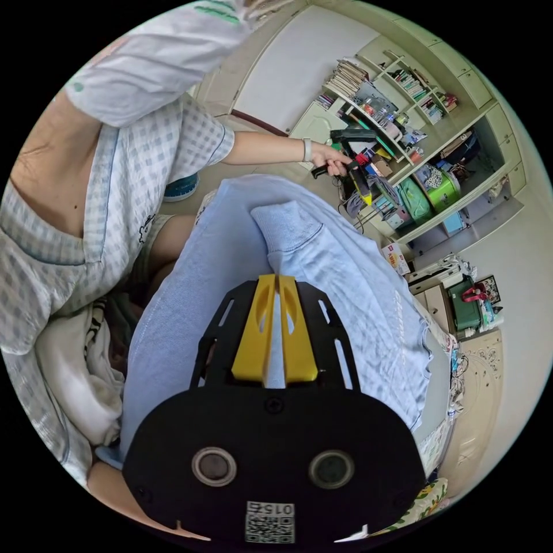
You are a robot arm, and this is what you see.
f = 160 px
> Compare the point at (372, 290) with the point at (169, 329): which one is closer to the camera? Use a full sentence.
In the comparison between the point at (372, 290) and the point at (169, 329), the closer to the camera is the point at (169, 329).
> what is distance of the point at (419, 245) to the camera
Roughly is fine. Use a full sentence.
Relative to the camera, the point at (419, 245) sits at a depth of 2565 mm.
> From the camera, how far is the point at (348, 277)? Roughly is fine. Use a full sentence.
The point at (348, 277) is at a depth of 356 mm.
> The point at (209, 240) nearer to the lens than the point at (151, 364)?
No.
